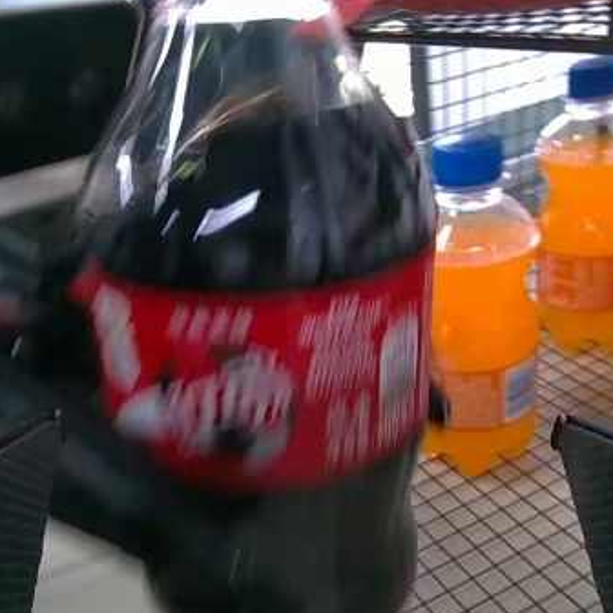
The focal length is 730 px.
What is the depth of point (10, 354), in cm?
15.9
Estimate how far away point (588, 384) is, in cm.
40.7
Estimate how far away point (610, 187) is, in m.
0.372
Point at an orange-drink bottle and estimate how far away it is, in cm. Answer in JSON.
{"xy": [486, 234], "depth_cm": 30.3}
